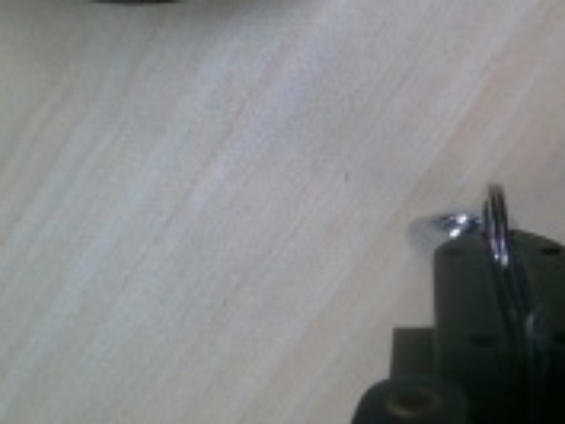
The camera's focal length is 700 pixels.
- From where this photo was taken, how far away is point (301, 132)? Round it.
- 18 cm
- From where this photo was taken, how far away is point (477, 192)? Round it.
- 17 cm
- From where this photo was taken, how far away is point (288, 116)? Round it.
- 18 cm
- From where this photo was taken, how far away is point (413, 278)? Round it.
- 18 cm
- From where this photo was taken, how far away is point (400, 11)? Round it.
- 17 cm
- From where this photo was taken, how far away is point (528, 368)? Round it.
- 8 cm
